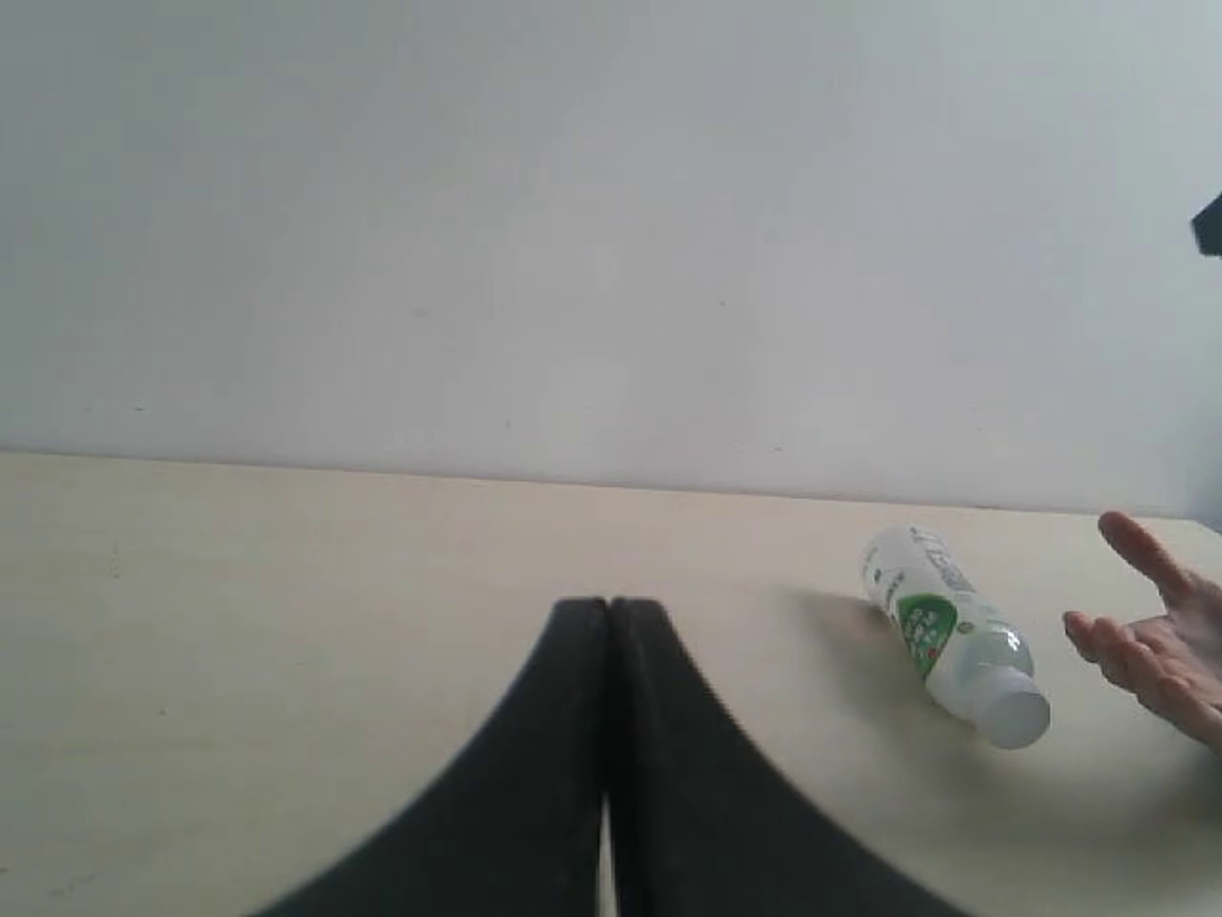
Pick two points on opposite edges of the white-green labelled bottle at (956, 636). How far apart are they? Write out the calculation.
Real span ≈ 5.8 cm
Endpoints: (918, 669), (993, 607)
Span in the image = sqrt((993 - 918)^2 + (669 - 607)^2) = 97 px
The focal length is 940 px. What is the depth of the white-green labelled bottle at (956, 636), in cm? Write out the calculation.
Depth = focal length * real span / span in the image = 940 * 5.8 / 97 = 56.2 cm
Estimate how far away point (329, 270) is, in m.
0.647
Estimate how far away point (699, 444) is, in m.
0.786
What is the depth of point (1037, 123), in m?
0.736
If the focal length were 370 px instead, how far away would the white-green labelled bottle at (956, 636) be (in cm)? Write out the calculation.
Depth = focal length * real span / span in the image = 370 * 5.8 / 97 = 22.1 cm
